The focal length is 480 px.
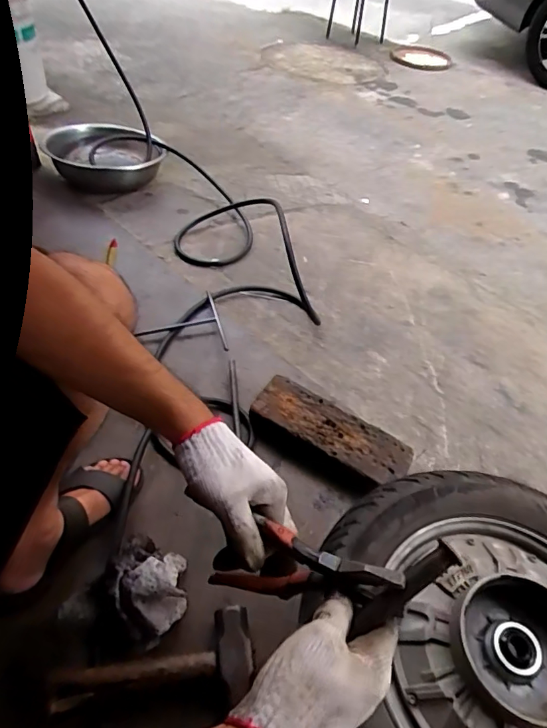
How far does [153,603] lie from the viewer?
0.65 metres

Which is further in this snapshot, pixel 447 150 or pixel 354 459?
pixel 447 150

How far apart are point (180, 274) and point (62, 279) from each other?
0.82 meters

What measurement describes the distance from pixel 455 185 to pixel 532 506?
1.96 meters

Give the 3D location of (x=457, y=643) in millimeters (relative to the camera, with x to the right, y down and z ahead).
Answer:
(179, 271, 464)

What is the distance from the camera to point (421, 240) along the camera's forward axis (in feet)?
5.83

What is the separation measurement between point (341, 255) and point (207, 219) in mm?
411

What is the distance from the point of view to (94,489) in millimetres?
755

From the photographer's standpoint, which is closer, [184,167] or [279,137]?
[184,167]

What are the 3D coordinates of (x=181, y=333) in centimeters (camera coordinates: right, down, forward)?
(-20.3, -6.7, 105.4)

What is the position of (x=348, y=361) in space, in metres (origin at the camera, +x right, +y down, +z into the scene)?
(0.167, -0.005, 1.072)

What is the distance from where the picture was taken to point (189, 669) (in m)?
0.62

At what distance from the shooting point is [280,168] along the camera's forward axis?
2136mm

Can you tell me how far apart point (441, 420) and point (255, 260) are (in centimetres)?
65.5

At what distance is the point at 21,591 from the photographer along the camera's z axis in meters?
0.67

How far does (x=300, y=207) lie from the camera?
1.69 metres

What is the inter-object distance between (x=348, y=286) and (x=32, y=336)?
3.319 ft

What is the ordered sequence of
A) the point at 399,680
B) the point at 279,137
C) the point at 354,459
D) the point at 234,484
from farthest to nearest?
the point at 279,137
the point at 354,459
the point at 399,680
the point at 234,484

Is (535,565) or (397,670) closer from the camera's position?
(397,670)

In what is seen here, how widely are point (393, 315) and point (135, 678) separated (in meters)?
0.97

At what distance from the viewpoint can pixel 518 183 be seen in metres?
2.27

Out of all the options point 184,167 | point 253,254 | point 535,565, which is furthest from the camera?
point 184,167

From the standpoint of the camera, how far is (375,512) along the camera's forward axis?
555 mm
